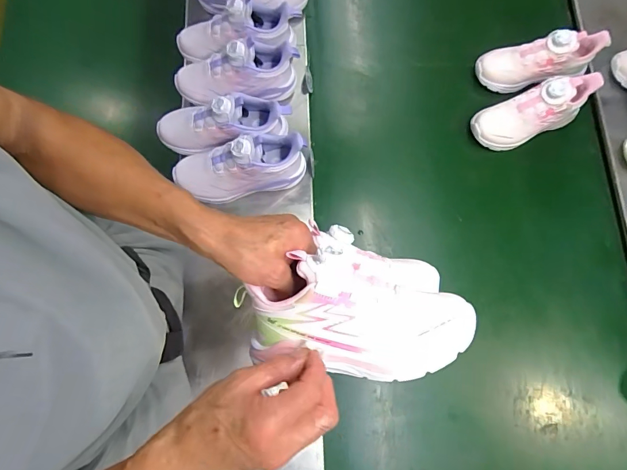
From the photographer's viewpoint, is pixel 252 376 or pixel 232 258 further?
pixel 232 258

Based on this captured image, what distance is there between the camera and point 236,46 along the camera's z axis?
0.632m

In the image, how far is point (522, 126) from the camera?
71.3 cm

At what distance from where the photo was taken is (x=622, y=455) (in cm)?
63.9

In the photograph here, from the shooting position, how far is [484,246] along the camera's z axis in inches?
28.06

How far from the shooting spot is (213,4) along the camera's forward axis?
74.7cm

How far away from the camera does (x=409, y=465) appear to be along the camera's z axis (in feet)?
2.033

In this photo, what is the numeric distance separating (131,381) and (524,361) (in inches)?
24.15

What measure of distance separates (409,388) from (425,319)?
0.350 metres

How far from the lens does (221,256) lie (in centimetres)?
34.8

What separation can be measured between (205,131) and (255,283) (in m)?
0.386

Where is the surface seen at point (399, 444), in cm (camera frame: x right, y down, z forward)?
(14.1, 34.3, 62.6)

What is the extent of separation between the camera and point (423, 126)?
757 mm

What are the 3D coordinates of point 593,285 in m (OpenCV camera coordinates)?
(0.505, 0.092, 0.691)

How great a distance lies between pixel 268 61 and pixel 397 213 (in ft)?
1.210

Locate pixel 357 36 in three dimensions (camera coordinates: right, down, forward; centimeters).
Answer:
(9.2, -41.7, 80.4)

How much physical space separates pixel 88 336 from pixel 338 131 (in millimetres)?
596

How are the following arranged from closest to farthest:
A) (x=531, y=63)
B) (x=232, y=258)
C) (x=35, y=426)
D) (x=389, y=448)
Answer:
(x=35, y=426), (x=232, y=258), (x=389, y=448), (x=531, y=63)

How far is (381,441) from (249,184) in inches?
18.78

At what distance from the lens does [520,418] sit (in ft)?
2.092

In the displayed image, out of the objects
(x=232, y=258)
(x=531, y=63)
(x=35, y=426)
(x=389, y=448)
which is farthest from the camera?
(x=531, y=63)

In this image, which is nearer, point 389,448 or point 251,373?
point 251,373

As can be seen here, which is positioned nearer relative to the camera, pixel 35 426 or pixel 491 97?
pixel 35 426
